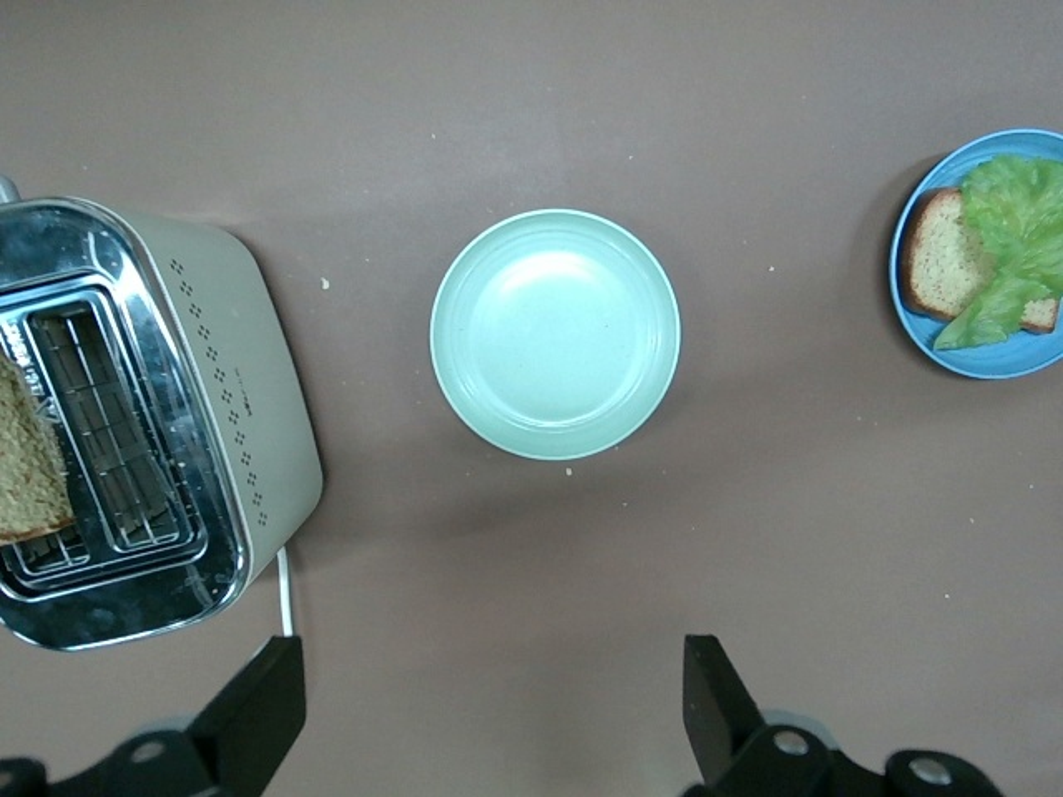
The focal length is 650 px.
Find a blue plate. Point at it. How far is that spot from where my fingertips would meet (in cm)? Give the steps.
Where the fingertips would meet: at (496, 648), depth ≈ 16.4 cm
Blue plate: at (555, 314), depth ≈ 52.5 cm
Ahead = object depth − fingertip depth = 52.5 − 16.4 = 36.1 cm
Right of the fingertips ≈ 2.6 cm
Down from the fingertips ≈ -13.6 cm
Total distance = √(ahead² + right² + down²) = √(36.1² + 2.6² + (-13.6)²) = 38.7 cm
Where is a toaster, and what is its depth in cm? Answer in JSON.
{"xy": [142, 332], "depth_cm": 34.1}
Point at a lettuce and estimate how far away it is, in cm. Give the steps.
Location: (1014, 195)
Edges: (993, 343), (1025, 158)
Apparent size = √((1025 − 993)² + (343 − 158)²) = 188 px
Actual size ≈ 14.6 cm
Distance from the camera = focal length × actual size / apparent size = 650 × 14.6 / 188 = 50.5 cm
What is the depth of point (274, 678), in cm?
13.4
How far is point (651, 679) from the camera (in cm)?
59.6
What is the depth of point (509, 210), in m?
0.514
